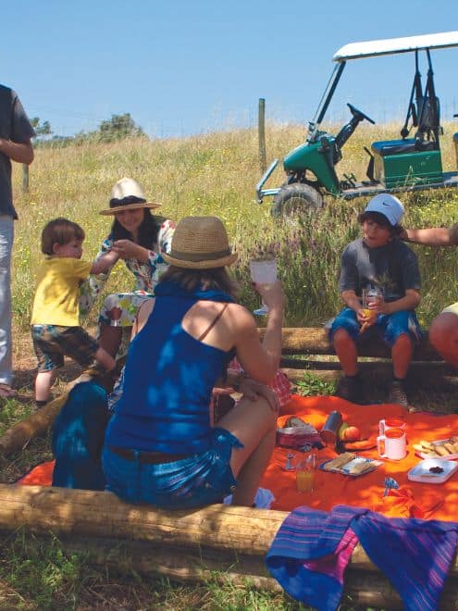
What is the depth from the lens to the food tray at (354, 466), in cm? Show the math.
Opposite edges: (321, 464), (376, 468)
Real size across the line of sight ≈ 28.7 cm
Size in pixels = √((376 - 321)² + (468 - 464)²) = 55 px
Focal length ≈ 870 px
Depth = focal length × real size / size in pixels = 870 × 28.7 / 55 = 454.0 cm
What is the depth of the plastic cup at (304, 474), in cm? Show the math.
Opposite edges: (308, 452), (303, 492)
Real size across the line of sight ≈ 19.9 cm
Size in pixels = √((308 - 303)² + (492 - 452)²) = 40 px
Depth = focal length × real size / size in pixels = 870 × 19.9 / 40 = 432.8 cm
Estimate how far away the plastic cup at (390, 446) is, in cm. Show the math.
Opposite edges: (393, 429), (393, 460)
Real size across the line of sight ≈ 16.8 cm
Size in pixels = 460 - 429 = 31 px
Depth = focal length × real size / size in pixels = 870 × 16.8 / 31 = 471.5 cm
